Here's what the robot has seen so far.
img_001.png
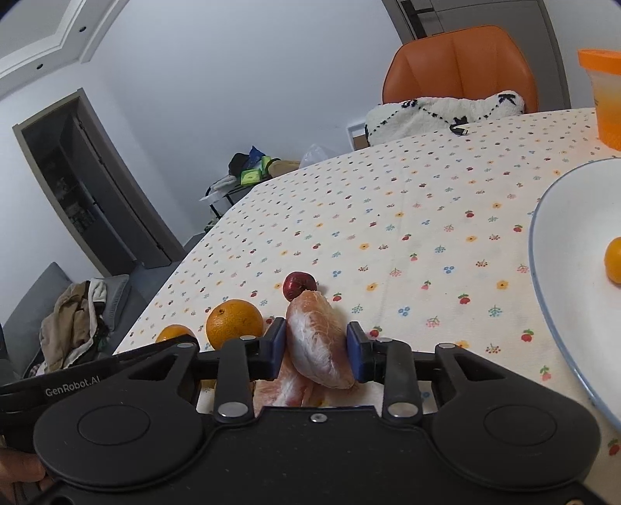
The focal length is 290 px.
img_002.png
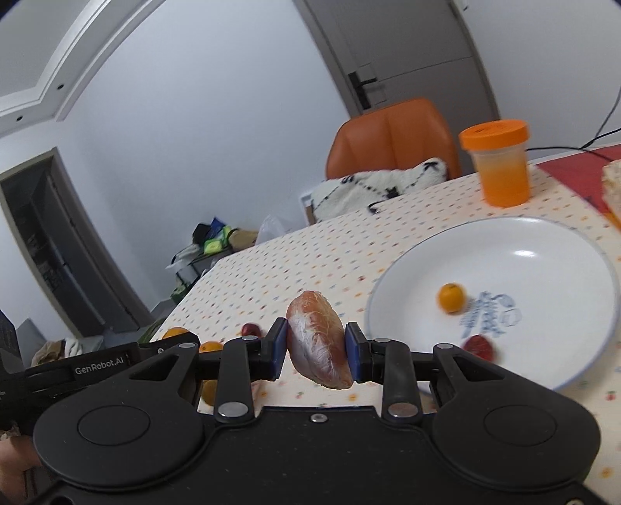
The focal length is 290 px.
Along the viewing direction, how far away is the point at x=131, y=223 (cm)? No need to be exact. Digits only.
217

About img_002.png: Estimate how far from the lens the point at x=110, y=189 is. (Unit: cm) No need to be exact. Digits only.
203

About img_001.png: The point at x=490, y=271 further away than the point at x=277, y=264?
no

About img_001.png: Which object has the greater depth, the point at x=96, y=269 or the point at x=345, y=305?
point at x=96, y=269

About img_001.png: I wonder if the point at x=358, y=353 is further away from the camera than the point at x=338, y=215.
no

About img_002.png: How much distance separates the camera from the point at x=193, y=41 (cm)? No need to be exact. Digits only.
138

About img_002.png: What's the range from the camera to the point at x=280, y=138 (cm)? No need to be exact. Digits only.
166

